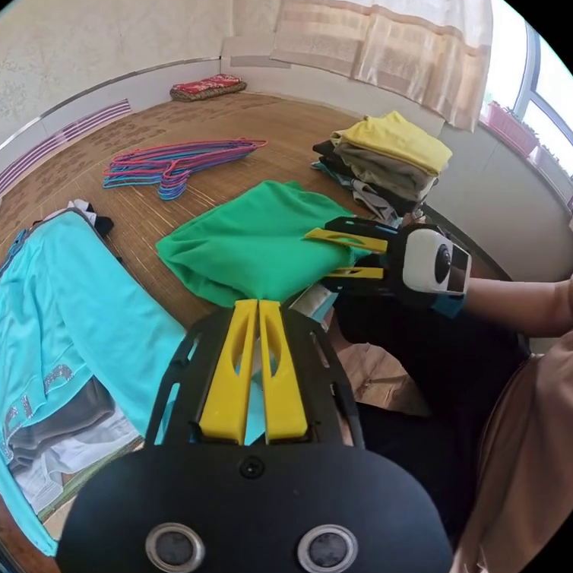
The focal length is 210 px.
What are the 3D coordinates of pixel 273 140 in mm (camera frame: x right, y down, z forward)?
(-34, -561, 726)

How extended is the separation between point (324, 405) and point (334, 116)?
1.450m

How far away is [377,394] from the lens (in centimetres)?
79.7

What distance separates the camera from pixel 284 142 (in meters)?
0.725

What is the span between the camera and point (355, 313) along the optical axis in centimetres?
45.1

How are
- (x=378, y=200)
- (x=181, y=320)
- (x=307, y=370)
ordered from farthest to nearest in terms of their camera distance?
(x=378, y=200)
(x=181, y=320)
(x=307, y=370)

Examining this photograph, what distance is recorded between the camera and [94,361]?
208 mm

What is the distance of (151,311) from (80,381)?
6.21 inches

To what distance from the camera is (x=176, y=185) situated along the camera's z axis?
425 mm

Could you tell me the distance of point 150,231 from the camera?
1.300ft

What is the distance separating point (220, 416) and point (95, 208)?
0.695 metres

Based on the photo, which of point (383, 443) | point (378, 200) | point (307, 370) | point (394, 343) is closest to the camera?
point (307, 370)

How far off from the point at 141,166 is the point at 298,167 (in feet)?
1.507

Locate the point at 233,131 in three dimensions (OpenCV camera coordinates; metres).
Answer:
(-0.208, -0.678, 0.779)

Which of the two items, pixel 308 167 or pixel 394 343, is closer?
pixel 394 343

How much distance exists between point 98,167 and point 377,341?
3.754 feet

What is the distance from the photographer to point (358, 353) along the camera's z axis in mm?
883

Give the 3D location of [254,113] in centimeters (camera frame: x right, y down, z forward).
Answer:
(-14.9, -96.0, 96.6)

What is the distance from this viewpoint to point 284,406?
0.066m

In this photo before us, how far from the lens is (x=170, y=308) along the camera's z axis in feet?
1.002

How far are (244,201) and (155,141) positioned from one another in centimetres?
74.6

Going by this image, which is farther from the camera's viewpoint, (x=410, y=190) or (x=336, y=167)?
(x=336, y=167)

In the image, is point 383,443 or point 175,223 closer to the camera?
point 383,443
